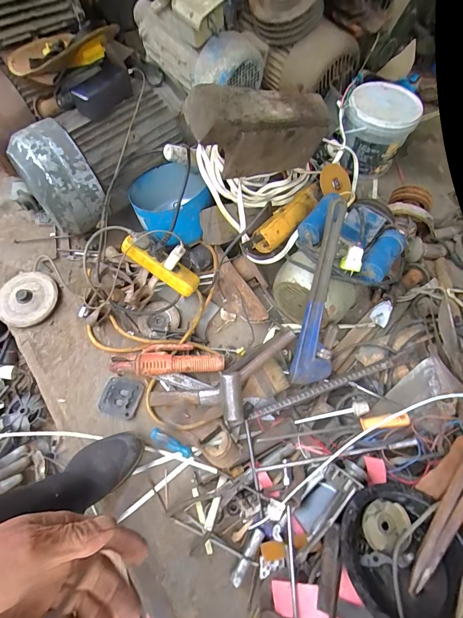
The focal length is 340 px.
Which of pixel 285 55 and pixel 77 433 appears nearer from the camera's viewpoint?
pixel 77 433

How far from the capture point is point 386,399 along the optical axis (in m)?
0.686

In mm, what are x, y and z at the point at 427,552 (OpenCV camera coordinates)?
(299, 372, 522)

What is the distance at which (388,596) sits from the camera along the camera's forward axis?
0.510 metres

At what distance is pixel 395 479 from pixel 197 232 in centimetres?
65.9

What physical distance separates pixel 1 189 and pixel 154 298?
2.054 feet

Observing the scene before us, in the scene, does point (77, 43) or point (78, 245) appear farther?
point (78, 245)

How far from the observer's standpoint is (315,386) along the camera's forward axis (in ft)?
2.349

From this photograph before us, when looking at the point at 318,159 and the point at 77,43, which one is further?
the point at 318,159

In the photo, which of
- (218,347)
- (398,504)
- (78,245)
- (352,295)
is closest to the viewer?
(398,504)

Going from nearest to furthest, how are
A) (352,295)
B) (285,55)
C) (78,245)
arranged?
(352,295) → (78,245) → (285,55)

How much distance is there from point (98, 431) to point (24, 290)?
405 mm

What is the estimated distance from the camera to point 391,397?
690 mm

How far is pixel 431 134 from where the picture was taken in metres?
1.241

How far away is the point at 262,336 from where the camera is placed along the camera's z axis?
81.9 centimetres

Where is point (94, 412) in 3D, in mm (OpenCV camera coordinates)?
(-294, 221, 734)

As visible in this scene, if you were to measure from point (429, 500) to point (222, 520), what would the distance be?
0.362m

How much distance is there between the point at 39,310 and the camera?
0.837m

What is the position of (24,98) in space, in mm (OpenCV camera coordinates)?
(-538, -547, 887)

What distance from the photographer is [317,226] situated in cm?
71.2

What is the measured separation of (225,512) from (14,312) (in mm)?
669

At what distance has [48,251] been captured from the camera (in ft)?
3.035

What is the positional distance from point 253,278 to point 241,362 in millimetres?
228
